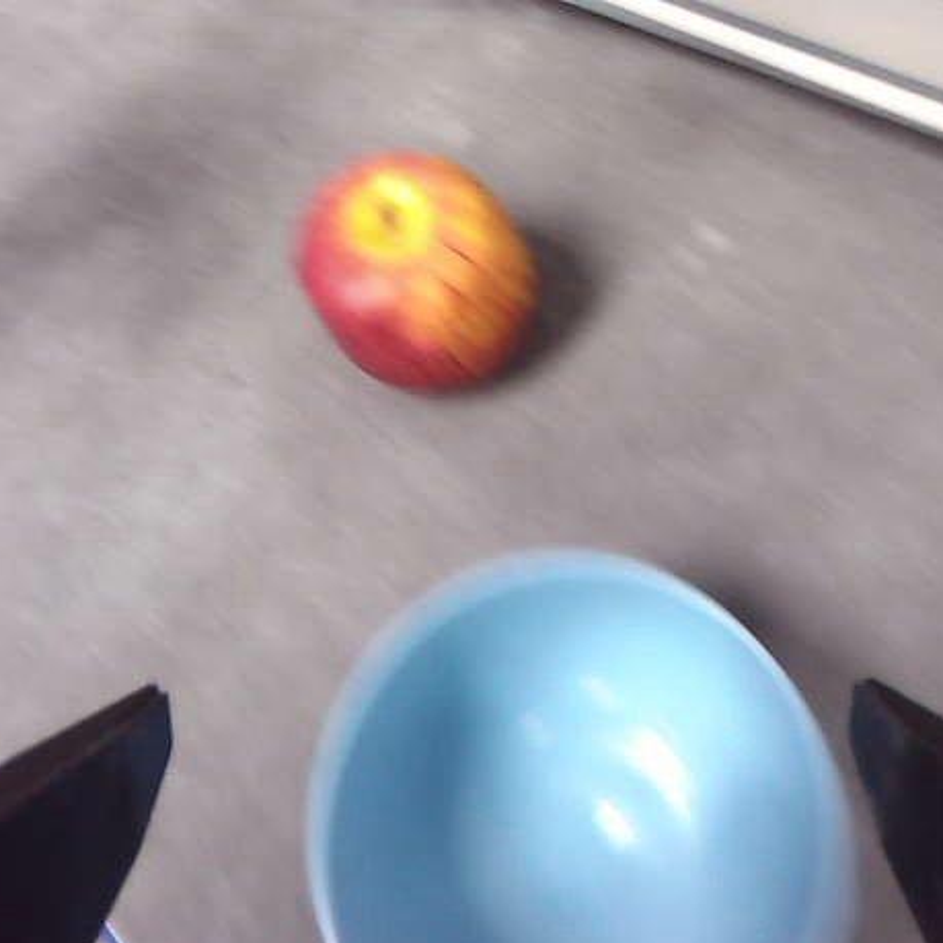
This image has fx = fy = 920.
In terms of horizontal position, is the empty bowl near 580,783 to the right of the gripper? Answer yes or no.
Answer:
Yes.
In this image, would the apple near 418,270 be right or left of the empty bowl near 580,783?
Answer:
Left.
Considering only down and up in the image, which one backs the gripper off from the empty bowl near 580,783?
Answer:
Up.
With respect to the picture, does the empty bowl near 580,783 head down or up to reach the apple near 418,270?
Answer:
Up.
